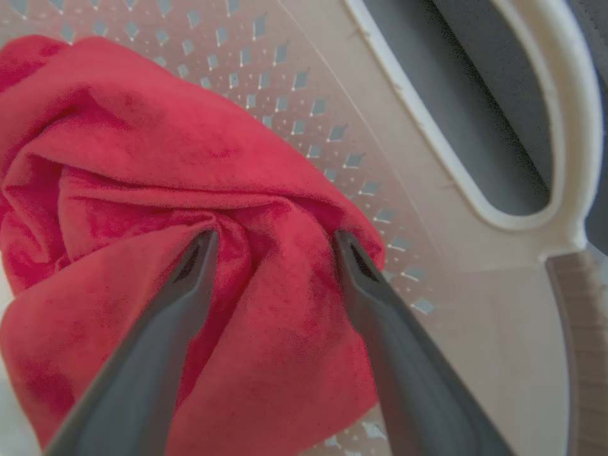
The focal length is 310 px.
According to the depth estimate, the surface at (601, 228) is two hundred sixty-one millimetres from the camera.
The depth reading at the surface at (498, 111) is two hundred seventy-six millimetres.
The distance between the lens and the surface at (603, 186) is two hundred thirty-five millimetres.
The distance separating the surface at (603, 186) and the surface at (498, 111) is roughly ninety-nine millimetres.
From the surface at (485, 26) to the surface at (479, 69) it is thirty-six millimetres.
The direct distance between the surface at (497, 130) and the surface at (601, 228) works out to one hundred eighteen millimetres.
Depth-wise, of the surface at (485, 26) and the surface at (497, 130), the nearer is the surface at (485, 26).
